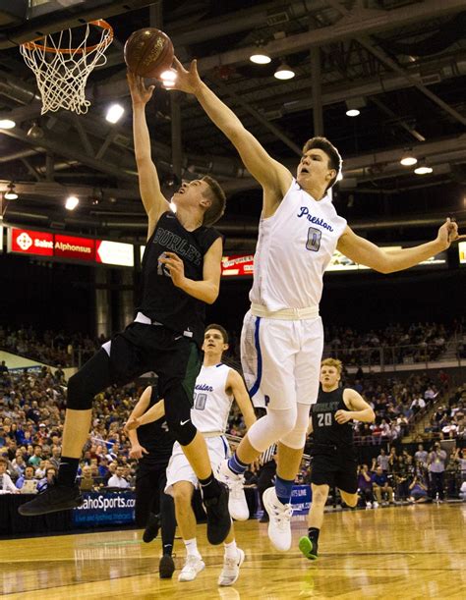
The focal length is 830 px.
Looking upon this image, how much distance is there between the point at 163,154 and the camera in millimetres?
23203

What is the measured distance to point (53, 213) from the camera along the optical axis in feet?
87.6

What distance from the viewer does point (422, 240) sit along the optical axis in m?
34.8

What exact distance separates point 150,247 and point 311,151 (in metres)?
1.29

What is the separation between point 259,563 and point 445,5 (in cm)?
1080

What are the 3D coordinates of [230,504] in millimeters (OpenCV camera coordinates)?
(-18, 1534, 6230)

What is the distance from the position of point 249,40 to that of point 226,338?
1295cm

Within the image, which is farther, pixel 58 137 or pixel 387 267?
pixel 58 137

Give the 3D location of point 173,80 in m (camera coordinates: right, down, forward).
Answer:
(-0.38, -1.39, 5.25)

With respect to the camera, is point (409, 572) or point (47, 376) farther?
point (47, 376)

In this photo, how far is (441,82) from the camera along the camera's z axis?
23.7 m

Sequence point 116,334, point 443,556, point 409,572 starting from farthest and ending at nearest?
1. point 443,556
2. point 409,572
3. point 116,334

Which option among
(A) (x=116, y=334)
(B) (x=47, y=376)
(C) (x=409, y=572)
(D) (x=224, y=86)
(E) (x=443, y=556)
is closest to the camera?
(A) (x=116, y=334)

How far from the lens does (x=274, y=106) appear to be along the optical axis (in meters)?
22.5

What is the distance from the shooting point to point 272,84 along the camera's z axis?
22.1 metres

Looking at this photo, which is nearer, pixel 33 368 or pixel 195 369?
pixel 195 369

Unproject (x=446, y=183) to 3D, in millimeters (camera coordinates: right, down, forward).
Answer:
(8528, -4666, 33125)

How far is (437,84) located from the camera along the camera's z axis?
78.3ft

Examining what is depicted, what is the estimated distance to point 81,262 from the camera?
94.1 ft

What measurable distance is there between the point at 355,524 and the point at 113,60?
10354mm

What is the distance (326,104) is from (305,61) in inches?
96.5

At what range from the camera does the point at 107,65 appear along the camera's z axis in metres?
17.5

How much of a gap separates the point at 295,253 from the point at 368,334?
31020mm
